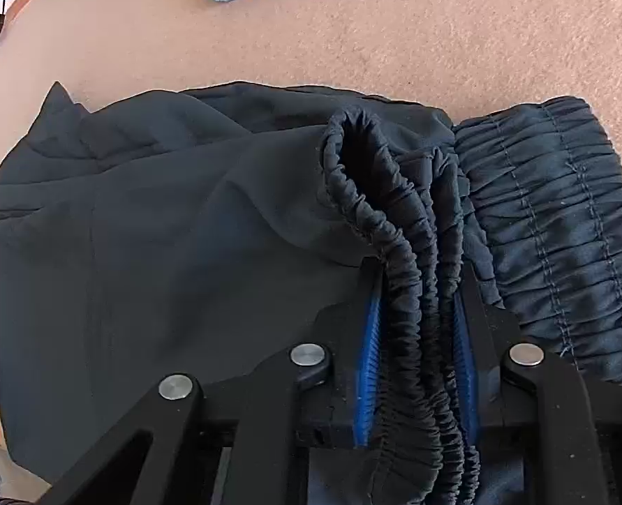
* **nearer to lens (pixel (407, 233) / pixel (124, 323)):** pixel (407, 233)
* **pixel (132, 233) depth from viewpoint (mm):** 201
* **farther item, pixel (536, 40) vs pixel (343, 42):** pixel (343, 42)
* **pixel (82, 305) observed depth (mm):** 231
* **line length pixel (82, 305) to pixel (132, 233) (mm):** 71
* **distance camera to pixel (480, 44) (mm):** 156
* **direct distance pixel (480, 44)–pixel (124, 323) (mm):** 215
